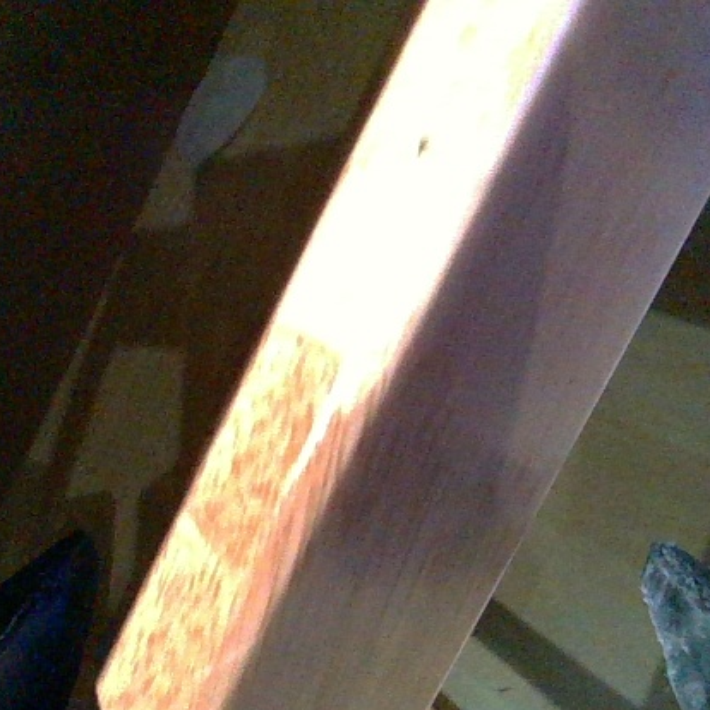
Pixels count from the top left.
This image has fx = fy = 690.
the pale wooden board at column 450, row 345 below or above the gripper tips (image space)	above
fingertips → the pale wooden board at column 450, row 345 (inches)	1.6
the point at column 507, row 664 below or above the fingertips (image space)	below
